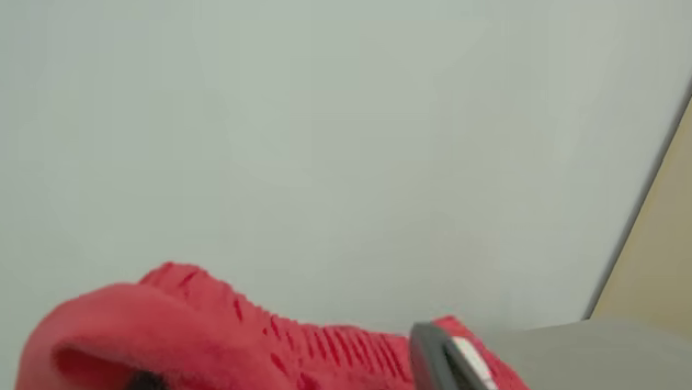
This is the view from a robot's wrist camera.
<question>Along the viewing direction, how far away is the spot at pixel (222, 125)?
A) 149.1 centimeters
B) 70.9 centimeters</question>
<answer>B) 70.9 centimeters</answer>
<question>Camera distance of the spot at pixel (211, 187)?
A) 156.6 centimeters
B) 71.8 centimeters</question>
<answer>B) 71.8 centimeters</answer>
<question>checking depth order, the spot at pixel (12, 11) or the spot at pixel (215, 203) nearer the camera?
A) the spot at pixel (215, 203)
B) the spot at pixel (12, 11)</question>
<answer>B) the spot at pixel (12, 11)</answer>
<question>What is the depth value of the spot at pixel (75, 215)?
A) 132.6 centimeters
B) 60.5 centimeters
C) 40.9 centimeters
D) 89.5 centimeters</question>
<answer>B) 60.5 centimeters</answer>
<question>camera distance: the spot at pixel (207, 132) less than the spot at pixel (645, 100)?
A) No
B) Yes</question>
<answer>B) Yes</answer>
